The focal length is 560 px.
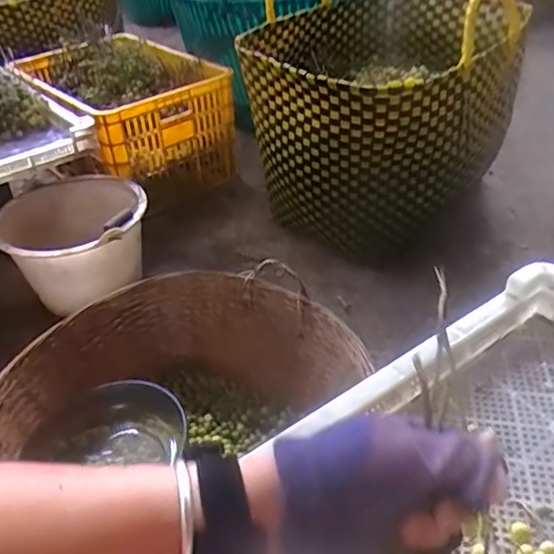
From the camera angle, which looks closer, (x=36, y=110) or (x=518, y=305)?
(x=518, y=305)

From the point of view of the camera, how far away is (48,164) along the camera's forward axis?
1.143m

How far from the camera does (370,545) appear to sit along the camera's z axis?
0.964 feet

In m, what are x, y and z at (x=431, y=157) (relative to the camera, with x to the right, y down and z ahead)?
(0.304, -0.237, 1.102)

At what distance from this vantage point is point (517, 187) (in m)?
1.469

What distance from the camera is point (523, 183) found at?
1.487 m

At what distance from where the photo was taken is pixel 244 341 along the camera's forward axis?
977 millimetres

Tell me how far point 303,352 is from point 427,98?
1.648 ft

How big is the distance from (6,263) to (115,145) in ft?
1.191

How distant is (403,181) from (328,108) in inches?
8.77

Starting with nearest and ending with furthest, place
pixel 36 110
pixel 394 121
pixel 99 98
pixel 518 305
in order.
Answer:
pixel 518 305 → pixel 394 121 → pixel 36 110 → pixel 99 98

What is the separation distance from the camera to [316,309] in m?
0.889

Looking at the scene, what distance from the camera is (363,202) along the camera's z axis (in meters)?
1.165

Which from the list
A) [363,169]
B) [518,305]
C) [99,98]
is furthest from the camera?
[99,98]

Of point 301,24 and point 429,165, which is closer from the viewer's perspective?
point 429,165

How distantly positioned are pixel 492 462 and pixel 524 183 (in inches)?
53.26

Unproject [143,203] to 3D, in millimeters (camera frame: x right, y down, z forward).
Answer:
(-268, -148, 1117)

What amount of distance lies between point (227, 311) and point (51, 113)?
701mm

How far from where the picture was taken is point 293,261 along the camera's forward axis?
130.7cm

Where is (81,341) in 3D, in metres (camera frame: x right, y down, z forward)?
(-0.322, 0.106, 0.920)

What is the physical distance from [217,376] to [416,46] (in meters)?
1.048

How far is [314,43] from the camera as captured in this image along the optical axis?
1.368 meters

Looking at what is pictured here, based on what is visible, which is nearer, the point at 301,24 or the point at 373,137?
the point at 373,137
